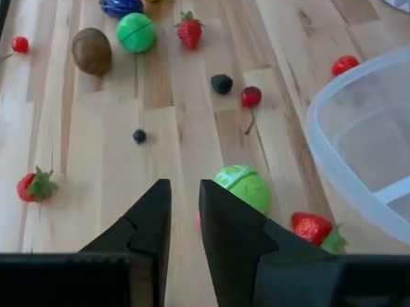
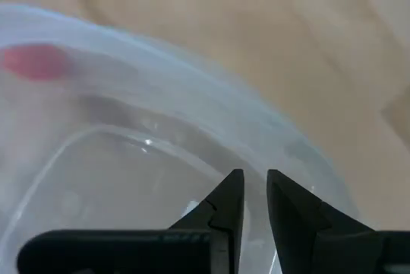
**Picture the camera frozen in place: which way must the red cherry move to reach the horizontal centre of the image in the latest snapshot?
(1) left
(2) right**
2

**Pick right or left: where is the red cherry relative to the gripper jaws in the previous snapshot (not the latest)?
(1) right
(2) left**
1

